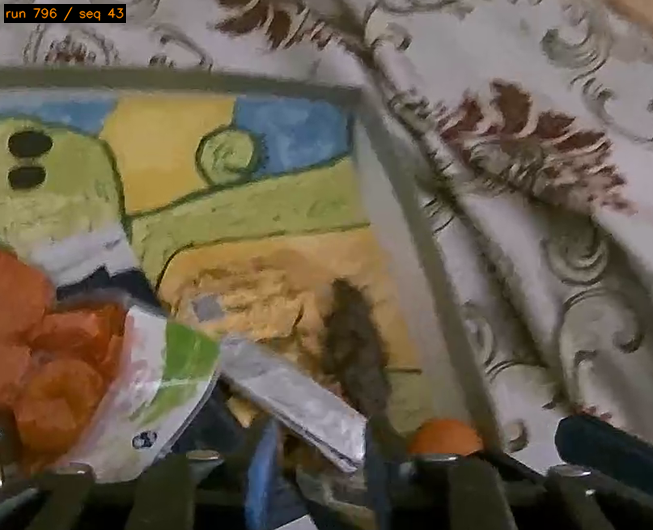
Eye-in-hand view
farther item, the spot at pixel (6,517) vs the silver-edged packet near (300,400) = silver-edged packet near (300,400)
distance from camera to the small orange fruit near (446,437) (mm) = 215
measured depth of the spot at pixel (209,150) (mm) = 320
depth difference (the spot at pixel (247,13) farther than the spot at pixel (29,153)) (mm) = 136
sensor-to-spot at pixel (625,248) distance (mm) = 266
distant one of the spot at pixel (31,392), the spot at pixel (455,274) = spot at pixel (455,274)
